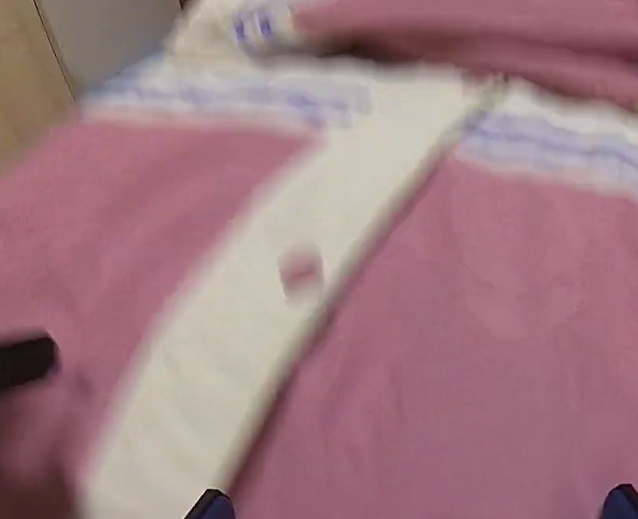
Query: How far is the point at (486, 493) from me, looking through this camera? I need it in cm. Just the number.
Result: 11.5
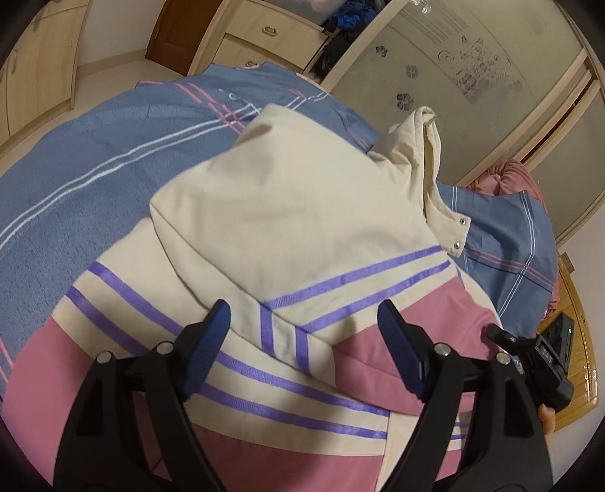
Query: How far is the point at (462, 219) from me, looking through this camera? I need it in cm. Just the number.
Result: 32.3
